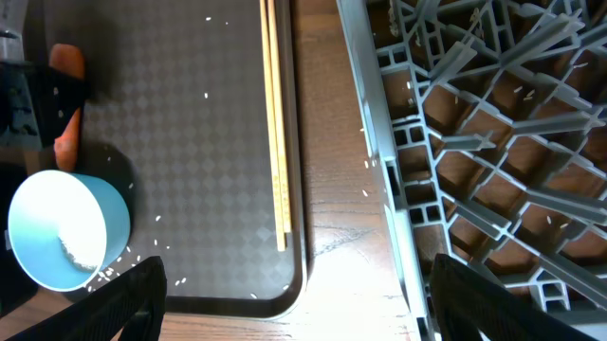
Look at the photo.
Prompt: Should the robot shift its gripper right or left to make more space between the gripper and the black tray located at (175, 142)?
Response: Right

Prompt: Looking at this image, if the gripper moves 10 cm forward, will the fingertips travel beyond the carrot? Reply YES or NO.
Response: NO

Prompt: Hey, in this wrist-cam shot, is the carrot down or up from the black tray located at (175, 142)?
Response: Up

Prompt: I need the black tray located at (175, 142) at the carrot. Do I move it left or right in the picture?
Response: Left

Prompt: Does moving the gripper forward 50 cm result in the fingertips passing the black tray located at (175, 142)? Reply YES or NO.
Response: YES

